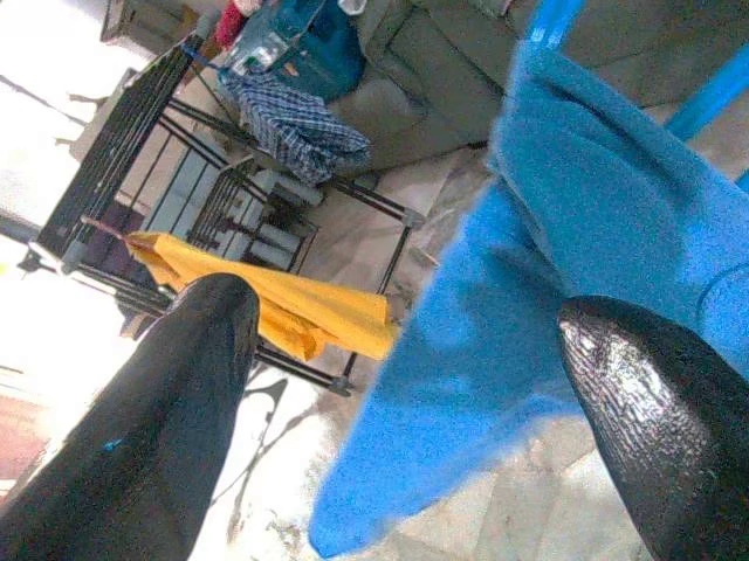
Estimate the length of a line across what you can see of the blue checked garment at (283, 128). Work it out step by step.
Real size ≈ 13.8 cm
Edge pixels: (265, 150), (312, 96)
Apparent size = sqrt((312 - 265)^2 + (150 - 96)^2) = 72 px
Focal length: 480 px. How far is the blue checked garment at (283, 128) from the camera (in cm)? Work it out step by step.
Distance = focal length * real size / apparent size = 480 * 13.8 / 72 = 92.0 cm
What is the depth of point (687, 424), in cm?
6.4
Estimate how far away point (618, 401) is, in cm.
7.7
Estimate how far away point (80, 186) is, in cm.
94.1
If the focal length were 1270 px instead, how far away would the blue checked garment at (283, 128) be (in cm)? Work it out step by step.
Distance = focal length * real size / apparent size = 1270 * 13.8 / 72 = 243.4 cm
